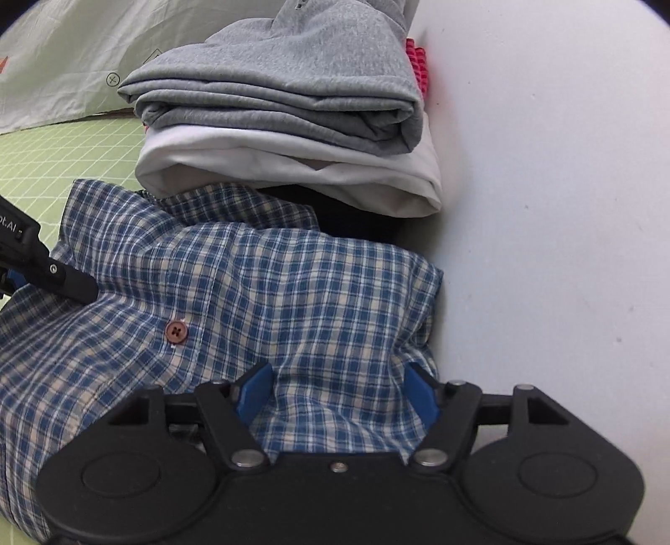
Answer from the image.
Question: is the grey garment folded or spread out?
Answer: it's folded and sitting on top of a stack.

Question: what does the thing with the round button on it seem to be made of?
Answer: thin woven fabric, maybe cotton

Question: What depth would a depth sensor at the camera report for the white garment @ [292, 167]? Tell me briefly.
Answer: Looks like 18.2 cm.

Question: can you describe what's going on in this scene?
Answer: a black gripper with blue pads is at the bottom, right by a rumpled blue and white plaid shirt, and part of another black arm reaches in from the left. behind the shirt there's a stack of clothes with a grey one on top of a white one, next to a plain white surface on the right. a light green surface with a white grid shows on the left, with some pale printed material at the back.

